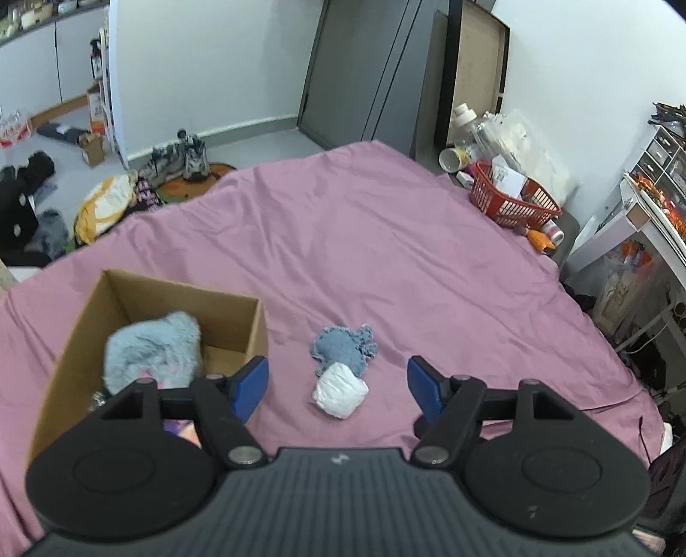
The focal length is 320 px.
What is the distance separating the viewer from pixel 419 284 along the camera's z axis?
413 mm

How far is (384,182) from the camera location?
537mm

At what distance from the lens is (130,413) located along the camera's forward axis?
2.87 inches

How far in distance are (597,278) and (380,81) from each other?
3.508 ft

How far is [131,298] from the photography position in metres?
0.249

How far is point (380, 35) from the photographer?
967 mm

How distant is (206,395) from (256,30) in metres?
1.435

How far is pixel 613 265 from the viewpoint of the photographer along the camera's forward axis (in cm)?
63.0

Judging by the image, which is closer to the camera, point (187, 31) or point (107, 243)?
point (107, 243)

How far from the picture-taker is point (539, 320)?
41.3 cm

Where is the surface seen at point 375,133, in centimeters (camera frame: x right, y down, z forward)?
(15.6, -64.2, 124.0)

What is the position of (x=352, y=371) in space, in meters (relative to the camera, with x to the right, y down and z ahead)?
(0.013, 0.085, 0.306)

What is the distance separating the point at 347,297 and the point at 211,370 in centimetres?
17.6

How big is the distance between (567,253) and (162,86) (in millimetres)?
1448

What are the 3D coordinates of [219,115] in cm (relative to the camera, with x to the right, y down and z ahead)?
(-53.1, -75.6, 120.8)

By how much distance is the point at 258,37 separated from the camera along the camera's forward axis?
101.0 centimetres

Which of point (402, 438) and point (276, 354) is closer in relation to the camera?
point (402, 438)

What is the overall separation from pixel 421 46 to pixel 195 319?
3.830 feet

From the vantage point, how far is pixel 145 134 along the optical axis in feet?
3.327

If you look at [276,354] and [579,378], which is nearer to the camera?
[276,354]

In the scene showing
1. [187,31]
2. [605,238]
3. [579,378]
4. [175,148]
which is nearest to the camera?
[579,378]

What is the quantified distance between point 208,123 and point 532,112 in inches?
50.11

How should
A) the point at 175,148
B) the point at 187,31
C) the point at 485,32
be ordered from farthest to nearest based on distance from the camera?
the point at 175,148
the point at 187,31
the point at 485,32
